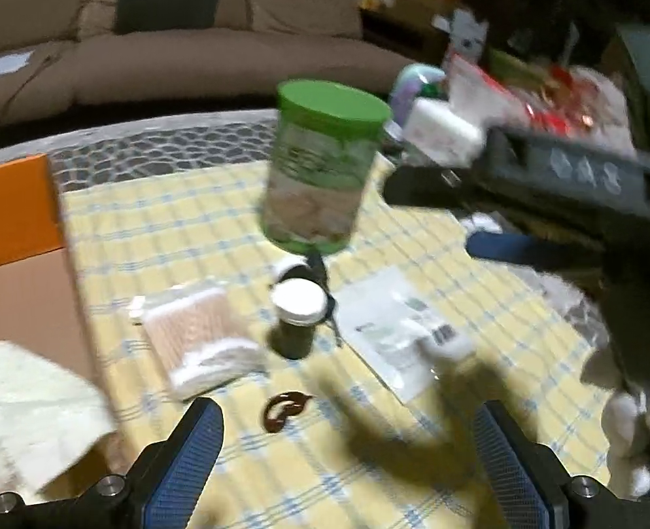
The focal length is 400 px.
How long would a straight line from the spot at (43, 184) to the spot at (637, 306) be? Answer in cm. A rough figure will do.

About 38cm

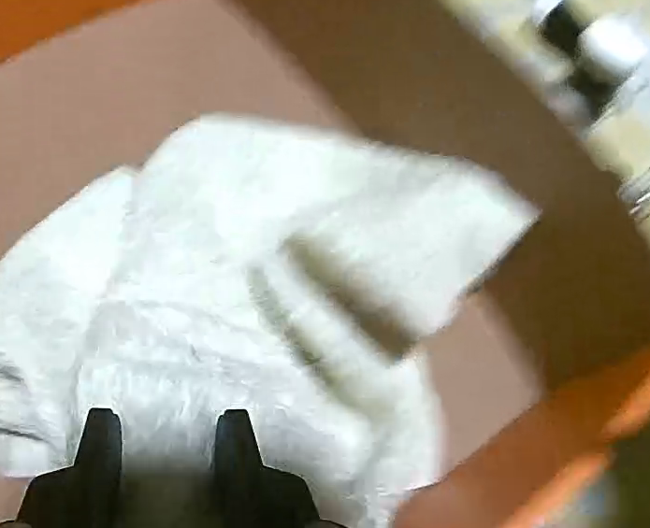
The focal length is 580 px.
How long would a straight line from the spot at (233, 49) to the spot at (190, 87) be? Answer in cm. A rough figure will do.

About 3cm

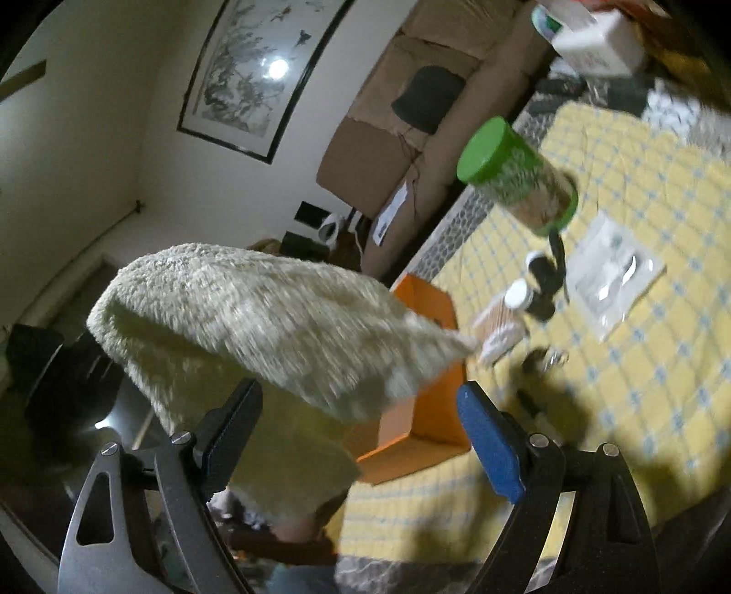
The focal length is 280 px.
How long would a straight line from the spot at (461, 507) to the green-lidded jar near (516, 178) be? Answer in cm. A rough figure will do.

About 38cm

